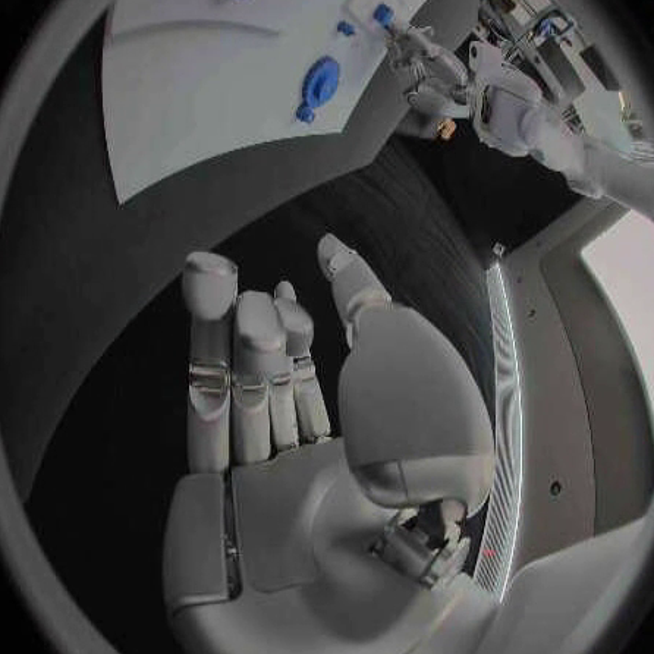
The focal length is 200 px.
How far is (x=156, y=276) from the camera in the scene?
20.0 cm

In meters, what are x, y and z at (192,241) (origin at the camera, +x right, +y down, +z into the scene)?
(-0.190, -0.097, 0.231)

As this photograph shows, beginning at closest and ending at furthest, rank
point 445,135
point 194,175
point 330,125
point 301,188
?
1. point 194,175
2. point 330,125
3. point 301,188
4. point 445,135

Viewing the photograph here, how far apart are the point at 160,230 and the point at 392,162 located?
2284mm

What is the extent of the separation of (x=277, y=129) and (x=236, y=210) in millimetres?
121

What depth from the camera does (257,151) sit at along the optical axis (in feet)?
0.701

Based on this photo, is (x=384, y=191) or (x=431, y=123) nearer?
(x=431, y=123)

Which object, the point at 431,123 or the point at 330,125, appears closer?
the point at 330,125

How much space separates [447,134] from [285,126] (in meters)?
2.403

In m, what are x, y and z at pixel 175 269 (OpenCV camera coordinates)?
(-0.219, -0.066, 0.230)

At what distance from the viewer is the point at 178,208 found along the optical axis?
0.554 ft

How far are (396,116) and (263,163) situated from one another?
1.846 ft

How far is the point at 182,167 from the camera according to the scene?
13.6 cm

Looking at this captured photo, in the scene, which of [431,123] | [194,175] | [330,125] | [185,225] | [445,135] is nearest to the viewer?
[194,175]

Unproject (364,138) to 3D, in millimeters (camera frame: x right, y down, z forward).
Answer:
(107, -440, 469)

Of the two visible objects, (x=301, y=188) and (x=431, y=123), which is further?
(x=431, y=123)

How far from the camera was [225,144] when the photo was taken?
6.30 inches

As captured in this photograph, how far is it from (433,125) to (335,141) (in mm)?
1504

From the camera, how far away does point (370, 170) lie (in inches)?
59.37

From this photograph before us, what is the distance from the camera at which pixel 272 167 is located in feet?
0.884

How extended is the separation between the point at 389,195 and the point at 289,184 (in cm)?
153.4

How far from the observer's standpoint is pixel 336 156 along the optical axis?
0.431m

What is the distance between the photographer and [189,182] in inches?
6.25
